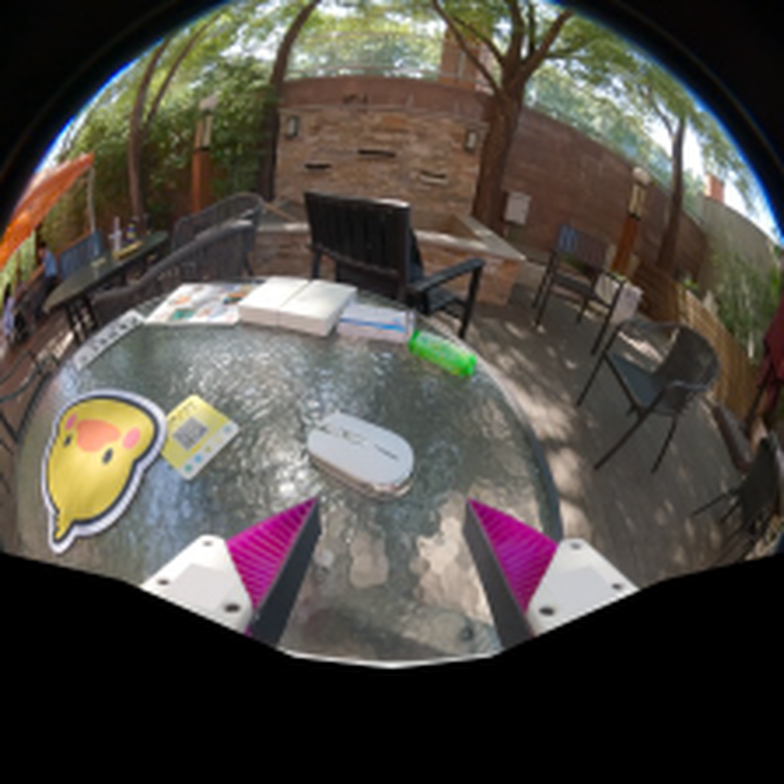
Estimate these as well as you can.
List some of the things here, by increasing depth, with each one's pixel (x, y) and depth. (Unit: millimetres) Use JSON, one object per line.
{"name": "white oval case", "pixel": [372, 460], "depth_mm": 255}
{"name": "yellow card", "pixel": [197, 432], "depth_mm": 265}
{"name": "green plastic bottle", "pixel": [435, 348], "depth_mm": 397}
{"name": "white box", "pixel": [264, 306], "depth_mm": 410}
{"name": "white box", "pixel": [316, 309], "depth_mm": 418}
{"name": "white box", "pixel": [358, 320], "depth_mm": 424}
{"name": "wicker chair", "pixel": [222, 253], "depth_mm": 719}
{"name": "black wooden armchair", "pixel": [372, 246], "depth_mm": 866}
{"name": "wicker chair", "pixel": [187, 236], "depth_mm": 1558}
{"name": "black wooden armchair", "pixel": [565, 278], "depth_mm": 1970}

